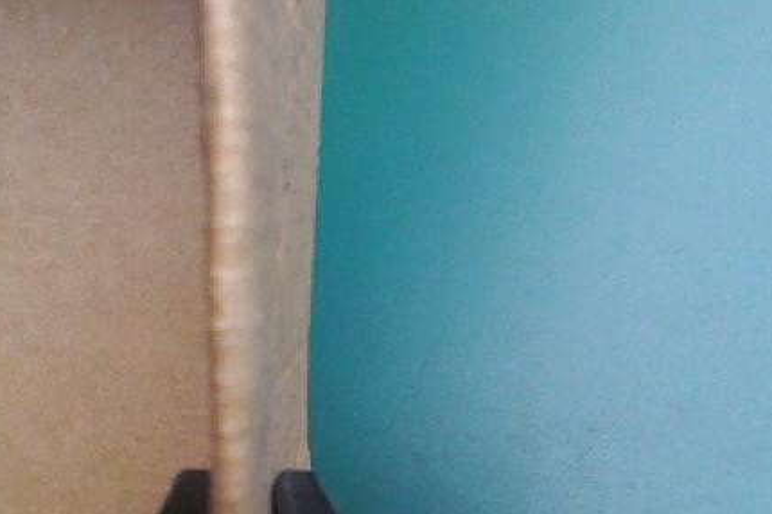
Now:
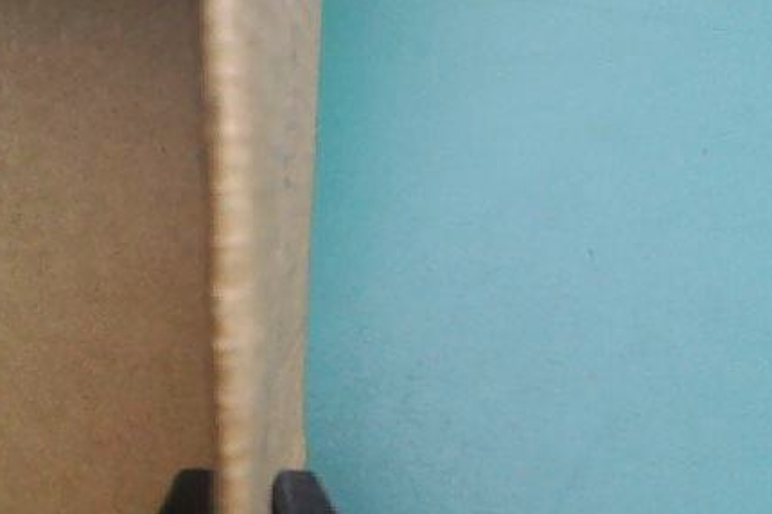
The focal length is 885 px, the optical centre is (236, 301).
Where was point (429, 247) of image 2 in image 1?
[622, 277]
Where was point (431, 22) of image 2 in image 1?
[644, 12]
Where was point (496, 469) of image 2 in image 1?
out of view
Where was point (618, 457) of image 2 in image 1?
out of view
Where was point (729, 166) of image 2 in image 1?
out of view
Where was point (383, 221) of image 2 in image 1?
[567, 244]
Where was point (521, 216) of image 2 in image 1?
[740, 247]
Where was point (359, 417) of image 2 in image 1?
[523, 468]
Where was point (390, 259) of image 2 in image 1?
[573, 289]
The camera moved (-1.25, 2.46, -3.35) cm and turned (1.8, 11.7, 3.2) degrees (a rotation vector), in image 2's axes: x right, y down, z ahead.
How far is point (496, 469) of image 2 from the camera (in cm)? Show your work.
Match in image 1: out of view, so can't triangulate
Depth by eye ~ 43.3 cm
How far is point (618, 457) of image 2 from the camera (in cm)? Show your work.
Match in image 1: out of view, so can't triangulate
Depth by eye ~ 42.7 cm
